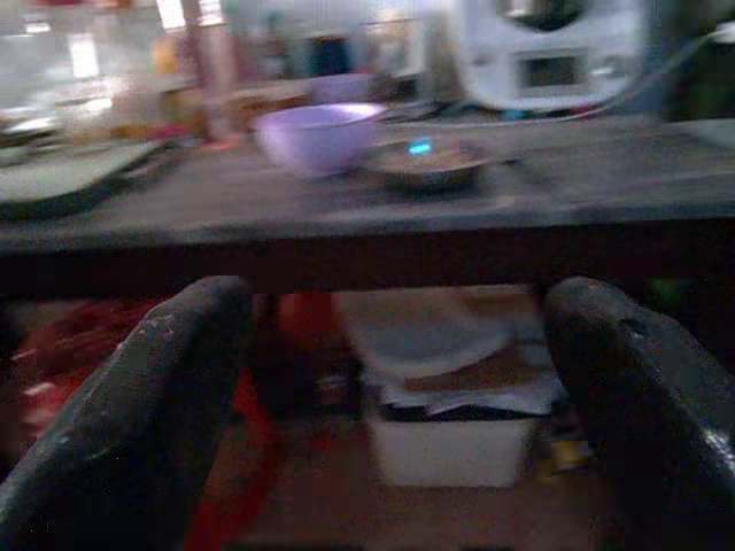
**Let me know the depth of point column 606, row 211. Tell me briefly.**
About 0.398m from the camera.

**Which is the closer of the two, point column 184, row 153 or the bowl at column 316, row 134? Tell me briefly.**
The bowl at column 316, row 134, I think.

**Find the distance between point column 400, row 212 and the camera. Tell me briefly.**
About 0.414m from the camera.

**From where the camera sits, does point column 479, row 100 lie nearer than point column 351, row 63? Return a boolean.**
true

